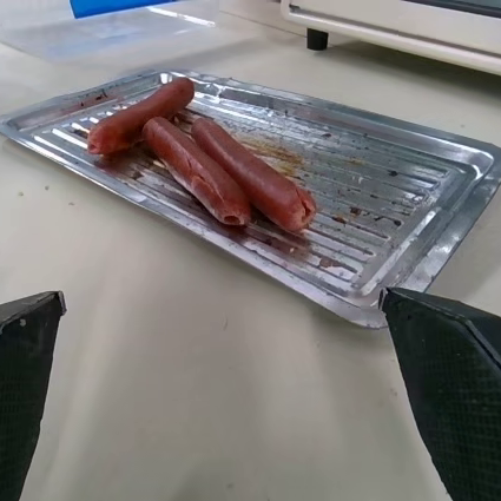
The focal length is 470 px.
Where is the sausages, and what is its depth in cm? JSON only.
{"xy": [210, 164], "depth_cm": 19.3}
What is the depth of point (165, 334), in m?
0.15
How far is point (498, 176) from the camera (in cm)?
20.1
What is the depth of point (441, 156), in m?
0.23
